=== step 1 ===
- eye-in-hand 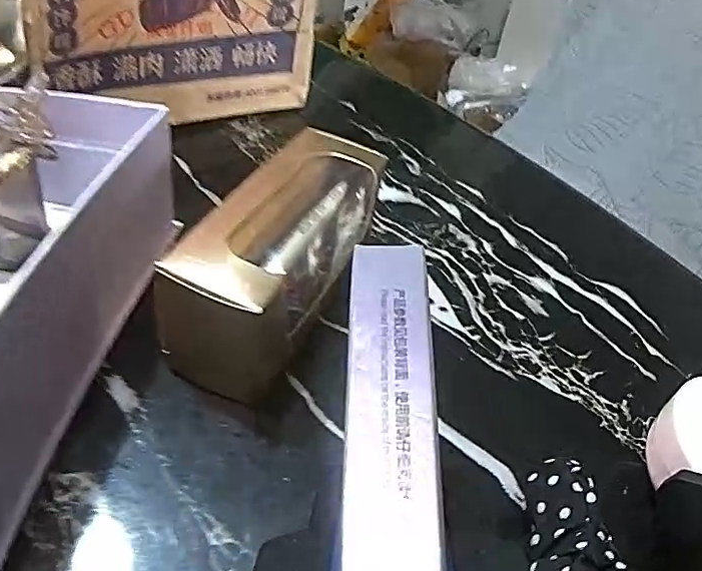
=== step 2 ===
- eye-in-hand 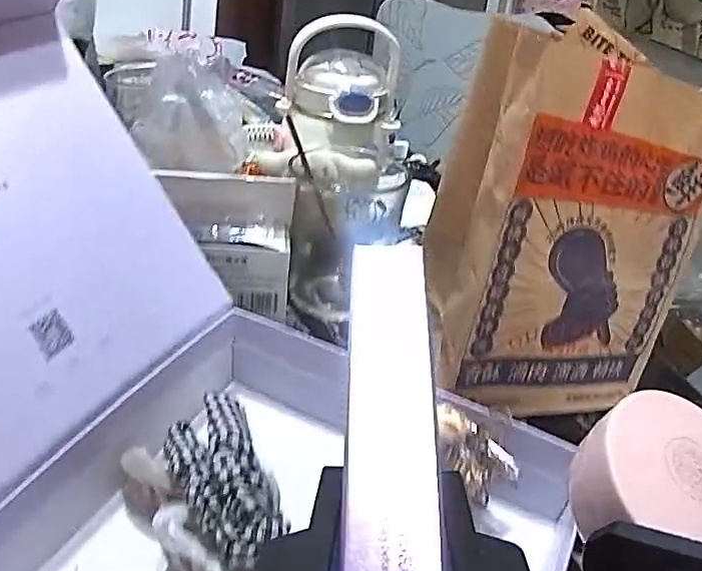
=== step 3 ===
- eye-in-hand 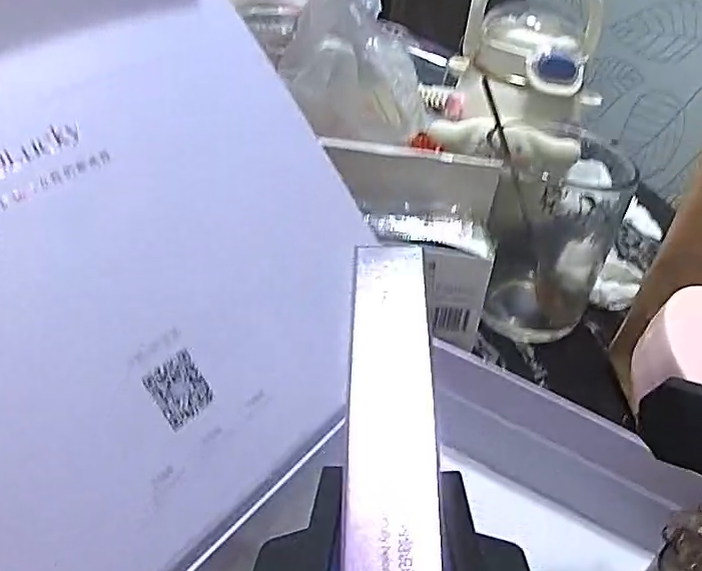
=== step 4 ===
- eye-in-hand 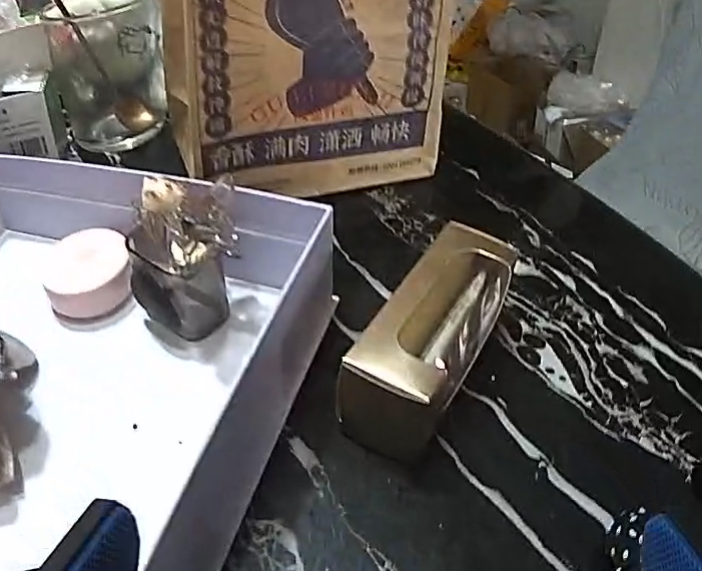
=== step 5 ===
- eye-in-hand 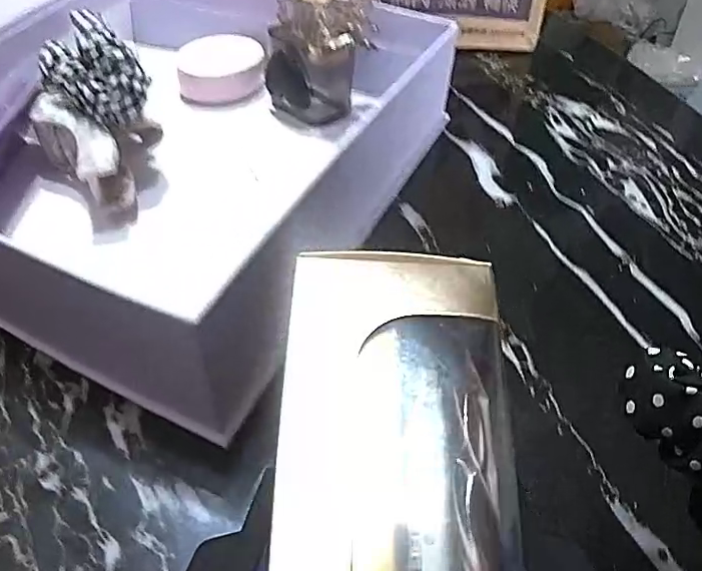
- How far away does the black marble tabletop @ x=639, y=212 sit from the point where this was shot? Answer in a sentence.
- Relative to the camera, the black marble tabletop @ x=639, y=212 sits at a depth of 28.8cm.
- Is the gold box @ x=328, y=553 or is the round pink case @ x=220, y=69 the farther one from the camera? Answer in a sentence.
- Out of the gold box @ x=328, y=553 and the round pink case @ x=220, y=69, the one further from the camera is the round pink case.
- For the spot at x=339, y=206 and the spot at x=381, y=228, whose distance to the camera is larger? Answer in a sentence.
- Of the spot at x=339, y=206 and the spot at x=381, y=228, the one with the larger depth is the spot at x=381, y=228.
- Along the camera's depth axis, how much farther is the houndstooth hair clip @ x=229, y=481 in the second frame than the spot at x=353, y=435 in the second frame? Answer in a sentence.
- From the viewpoint, the houndstooth hair clip @ x=229, y=481 in the second frame is farther than the spot at x=353, y=435 in the second frame by approximately 15.2cm.
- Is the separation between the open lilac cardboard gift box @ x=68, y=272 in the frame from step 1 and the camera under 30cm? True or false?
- True.
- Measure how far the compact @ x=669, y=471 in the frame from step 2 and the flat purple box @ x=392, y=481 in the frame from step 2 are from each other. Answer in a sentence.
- Measured in 3D, the distance from the compact @ x=669, y=471 in the frame from step 2 to the flat purple box @ x=392, y=481 in the frame from step 2 is 7.1cm.
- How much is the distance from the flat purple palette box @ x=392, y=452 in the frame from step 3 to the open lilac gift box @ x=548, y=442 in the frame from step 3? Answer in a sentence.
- As the crow flies, the flat purple palette box @ x=392, y=452 in the frame from step 3 to the open lilac gift box @ x=548, y=442 in the frame from step 3 is 17.5cm.
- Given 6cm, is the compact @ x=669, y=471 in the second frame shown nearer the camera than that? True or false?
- False.
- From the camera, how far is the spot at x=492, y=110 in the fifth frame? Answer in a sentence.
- The scene depth at the spot at x=492, y=110 in the fifth frame is 34.2cm.
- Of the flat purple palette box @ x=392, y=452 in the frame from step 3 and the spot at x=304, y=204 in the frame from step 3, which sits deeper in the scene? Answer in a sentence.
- Of the flat purple palette box @ x=392, y=452 in the frame from step 3 and the spot at x=304, y=204 in the frame from step 3, the camera is farther from the spot at x=304, y=204 in the frame from step 3.
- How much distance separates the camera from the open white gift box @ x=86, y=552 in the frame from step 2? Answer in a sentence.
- The open white gift box @ x=86, y=552 in the frame from step 2 lies at roughly 26.2cm from the camera.
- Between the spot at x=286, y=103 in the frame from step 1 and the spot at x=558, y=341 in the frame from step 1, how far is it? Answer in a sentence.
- The 3D distance between the spot at x=558, y=341 in the frame from step 1 and the spot at x=286, y=103 in the frame from step 1 comes to 20.6cm.
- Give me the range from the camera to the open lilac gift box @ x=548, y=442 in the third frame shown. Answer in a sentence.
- The camera sees the open lilac gift box @ x=548, y=442 in the third frame shown at a depth of 24.6cm.
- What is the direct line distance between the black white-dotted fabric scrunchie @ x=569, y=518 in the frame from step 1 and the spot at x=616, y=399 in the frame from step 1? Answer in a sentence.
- distance from the black white-dotted fabric scrunchie @ x=569, y=518 in the frame from step 1 to the spot at x=616, y=399 in the frame from step 1 is roughly 7.2cm
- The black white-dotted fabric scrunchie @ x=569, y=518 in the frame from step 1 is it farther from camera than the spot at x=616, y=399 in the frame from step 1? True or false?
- False.
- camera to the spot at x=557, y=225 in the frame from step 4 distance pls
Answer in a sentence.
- The camera sees the spot at x=557, y=225 in the frame from step 4 at a depth of 36.4cm.
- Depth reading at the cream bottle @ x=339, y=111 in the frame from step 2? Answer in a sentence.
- The cream bottle @ x=339, y=111 in the frame from step 2 sits 47.5cm from the camera.
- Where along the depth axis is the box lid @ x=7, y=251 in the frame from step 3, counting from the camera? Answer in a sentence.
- The box lid @ x=7, y=251 in the frame from step 3 sits 16.0cm from the camera.
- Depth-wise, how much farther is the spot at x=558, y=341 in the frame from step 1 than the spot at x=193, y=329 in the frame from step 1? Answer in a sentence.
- With the spot at x=193, y=329 in the frame from step 1 set to zero depth, the spot at x=558, y=341 in the frame from step 1 sits at 5.5cm.
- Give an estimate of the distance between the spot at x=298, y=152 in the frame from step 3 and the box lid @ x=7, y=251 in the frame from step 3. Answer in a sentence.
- The direct distance between the spot at x=298, y=152 in the frame from step 3 and the box lid @ x=7, y=251 in the frame from step 3 works out to 12.2cm.
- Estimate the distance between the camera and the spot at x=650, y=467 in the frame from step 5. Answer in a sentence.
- The distance between the lens and the spot at x=650, y=467 in the frame from step 5 is 19.0cm.
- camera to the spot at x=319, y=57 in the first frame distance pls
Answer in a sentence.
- The spot at x=319, y=57 in the first frame appears at a camera distance of 42.1cm.
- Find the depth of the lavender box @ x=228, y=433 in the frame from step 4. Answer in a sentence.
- The lavender box @ x=228, y=433 in the frame from step 4 appears at a camera distance of 19.7cm.
